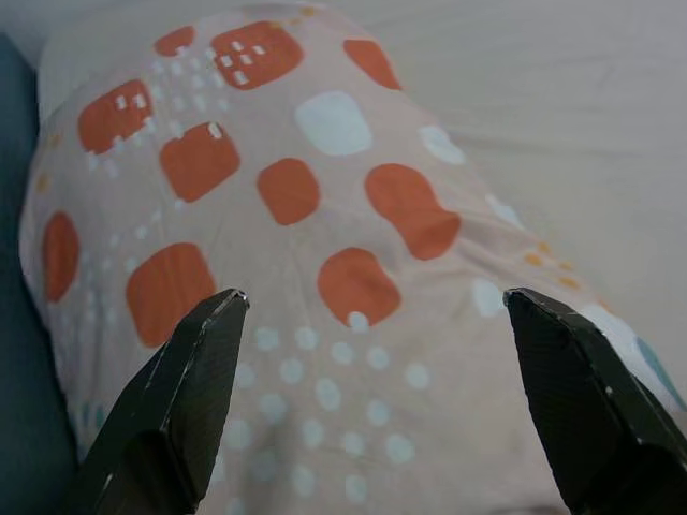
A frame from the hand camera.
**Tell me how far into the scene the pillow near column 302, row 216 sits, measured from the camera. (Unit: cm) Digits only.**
27.5

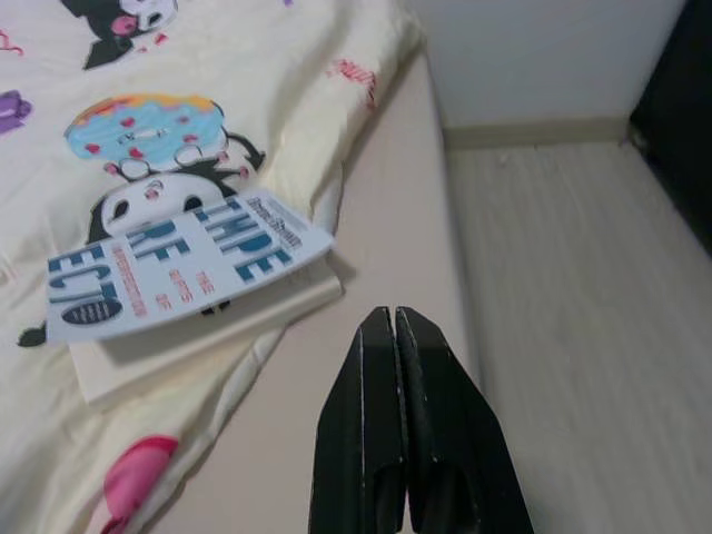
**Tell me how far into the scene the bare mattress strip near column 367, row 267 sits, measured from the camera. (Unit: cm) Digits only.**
39.9

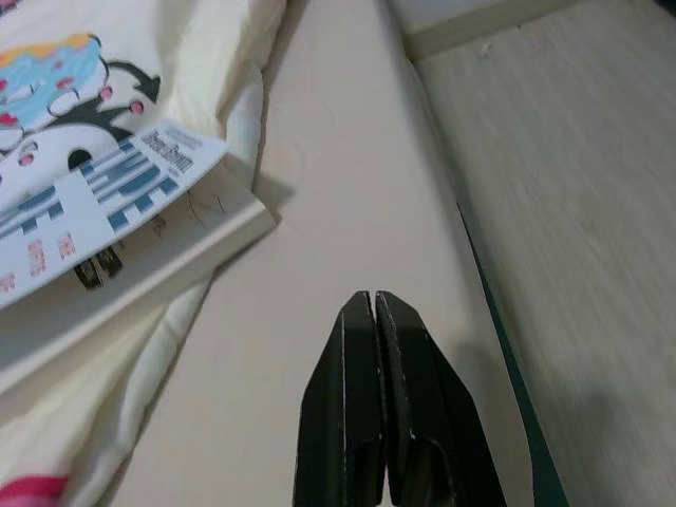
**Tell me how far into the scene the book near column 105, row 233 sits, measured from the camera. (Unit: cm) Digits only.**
21.7

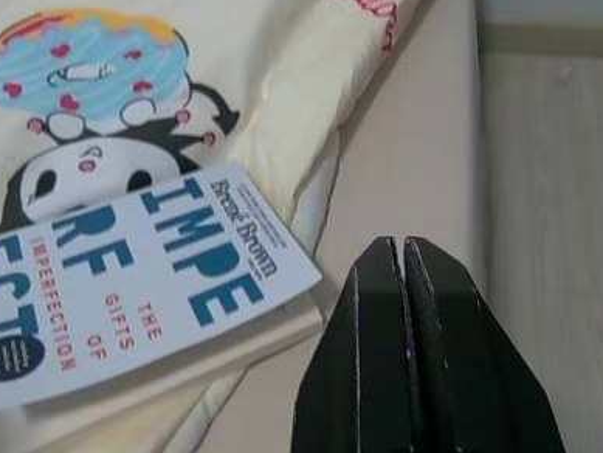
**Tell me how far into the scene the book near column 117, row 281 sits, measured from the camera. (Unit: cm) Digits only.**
39.1

